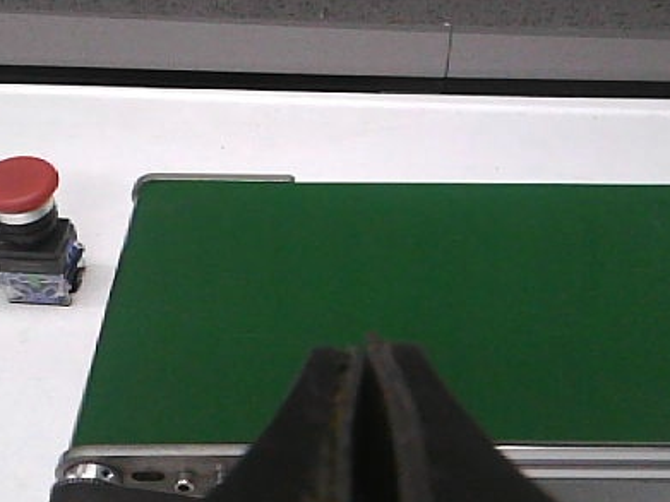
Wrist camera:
Which is closer: the point at x=208, y=379, the point at x=31, y=196? Use a full sentence. Between the point at x=31, y=196 and the point at x=208, y=379, the nearer to the camera turns out to be the point at x=208, y=379.
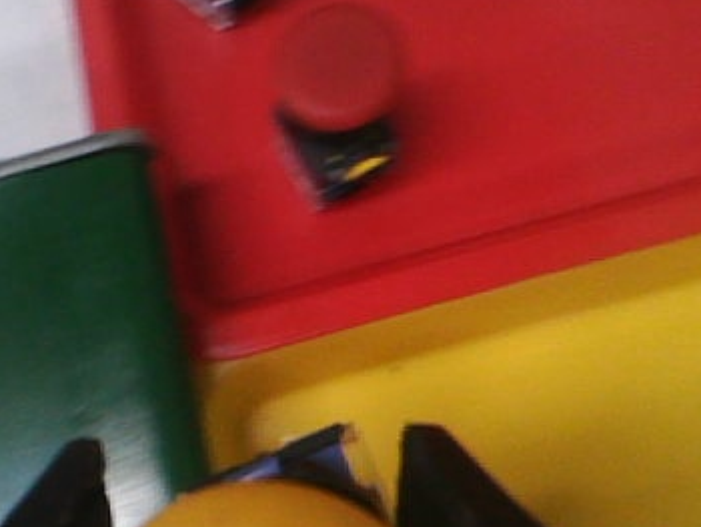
Which is closer: the point at x=289, y=373, the point at x=699, y=17? Use a full sentence. Between the point at x=699, y=17 and the point at x=289, y=373, the nearer to the camera turns out to be the point at x=289, y=373.
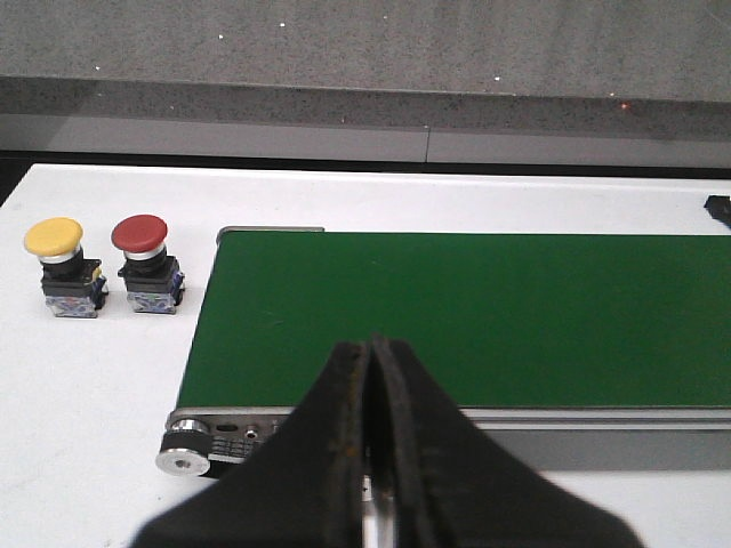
Which is closer: the point at x=73, y=49, the point at x=586, y=446? Use a full sentence. Between the point at x=586, y=446 and the point at x=73, y=49, the nearer to the camera turns out to be the point at x=586, y=446.
